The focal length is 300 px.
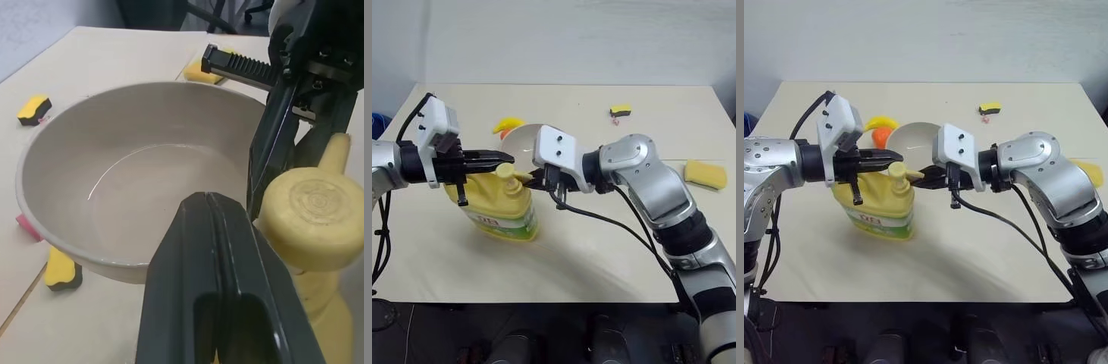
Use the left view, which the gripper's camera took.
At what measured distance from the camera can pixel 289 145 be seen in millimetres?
130

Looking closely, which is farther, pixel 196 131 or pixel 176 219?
pixel 196 131

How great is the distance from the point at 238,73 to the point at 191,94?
0.05 m

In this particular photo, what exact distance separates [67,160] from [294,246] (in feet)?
0.45

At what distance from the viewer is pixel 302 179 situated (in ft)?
0.31

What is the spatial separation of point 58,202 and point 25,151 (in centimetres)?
3.1

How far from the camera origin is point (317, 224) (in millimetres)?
79

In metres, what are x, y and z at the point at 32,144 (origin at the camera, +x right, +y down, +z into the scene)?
(-0.075, -0.019, 0.151)

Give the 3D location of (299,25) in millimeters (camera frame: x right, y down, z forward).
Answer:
(48, -64, 121)

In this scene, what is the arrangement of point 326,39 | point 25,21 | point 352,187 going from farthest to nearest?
point 25,21 → point 326,39 → point 352,187

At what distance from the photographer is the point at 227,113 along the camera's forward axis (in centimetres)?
19.2

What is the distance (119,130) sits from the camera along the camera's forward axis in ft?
0.64

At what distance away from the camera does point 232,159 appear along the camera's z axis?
19.8 cm

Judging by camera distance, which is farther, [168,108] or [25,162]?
[168,108]

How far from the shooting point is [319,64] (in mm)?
122

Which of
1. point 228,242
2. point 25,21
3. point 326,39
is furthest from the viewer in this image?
point 25,21

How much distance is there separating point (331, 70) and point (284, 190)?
0.06m

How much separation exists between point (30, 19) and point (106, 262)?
86.8 cm

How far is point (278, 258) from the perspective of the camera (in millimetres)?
65

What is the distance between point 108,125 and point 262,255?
0.494ft

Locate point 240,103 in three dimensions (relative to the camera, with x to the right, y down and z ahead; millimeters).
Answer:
(36, -49, 186)

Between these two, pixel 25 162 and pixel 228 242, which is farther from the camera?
pixel 25 162

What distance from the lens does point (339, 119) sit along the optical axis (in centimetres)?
13.1
